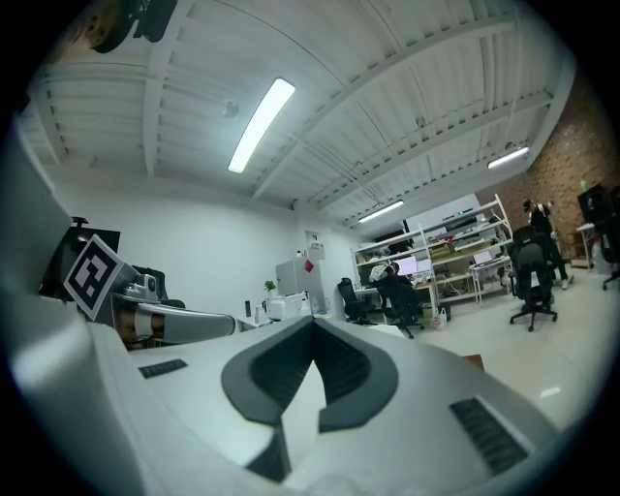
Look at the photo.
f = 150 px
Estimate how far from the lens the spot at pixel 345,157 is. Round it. 2.1 m
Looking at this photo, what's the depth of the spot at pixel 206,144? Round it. 1.4 m
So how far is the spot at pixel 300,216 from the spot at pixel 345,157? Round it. 1.4 m
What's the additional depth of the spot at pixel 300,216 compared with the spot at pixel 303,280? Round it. 0.9 m
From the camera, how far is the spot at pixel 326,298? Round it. 2.7 m
